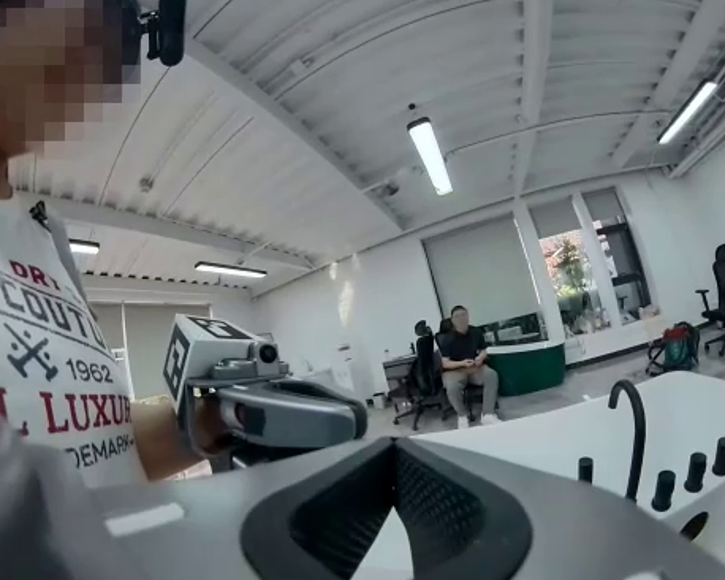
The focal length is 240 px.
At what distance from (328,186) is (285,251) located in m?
1.726

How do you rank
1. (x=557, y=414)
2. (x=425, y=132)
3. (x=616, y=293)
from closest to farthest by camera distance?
(x=557, y=414)
(x=425, y=132)
(x=616, y=293)

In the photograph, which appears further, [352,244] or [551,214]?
[352,244]

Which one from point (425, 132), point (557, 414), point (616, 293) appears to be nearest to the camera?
point (557, 414)

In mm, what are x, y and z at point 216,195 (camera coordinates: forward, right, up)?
(2310, -1544, 1003)

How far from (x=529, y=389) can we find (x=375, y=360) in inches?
97.37

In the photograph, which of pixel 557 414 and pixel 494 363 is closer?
pixel 557 414

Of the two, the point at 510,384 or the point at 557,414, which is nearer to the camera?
the point at 557,414

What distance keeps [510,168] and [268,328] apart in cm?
544.6

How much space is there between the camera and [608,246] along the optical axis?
2.463 m

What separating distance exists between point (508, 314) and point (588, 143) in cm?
266.3

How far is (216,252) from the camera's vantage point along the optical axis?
339.8cm

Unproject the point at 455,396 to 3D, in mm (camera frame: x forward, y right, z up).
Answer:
(2081, 904, -1056)

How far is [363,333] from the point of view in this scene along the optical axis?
416.4 cm

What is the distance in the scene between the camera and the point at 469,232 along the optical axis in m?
3.561

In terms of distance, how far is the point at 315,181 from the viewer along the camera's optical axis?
8.345 feet

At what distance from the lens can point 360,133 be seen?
201.3 cm

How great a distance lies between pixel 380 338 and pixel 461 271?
1.753 metres

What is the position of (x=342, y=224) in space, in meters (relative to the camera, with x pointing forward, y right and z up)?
(3.570, -0.304, 0.985)

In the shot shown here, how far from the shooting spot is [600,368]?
2062mm

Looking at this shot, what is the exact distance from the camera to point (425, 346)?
258.3 cm

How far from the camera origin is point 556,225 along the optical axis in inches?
113.40

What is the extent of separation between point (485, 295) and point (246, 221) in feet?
11.608
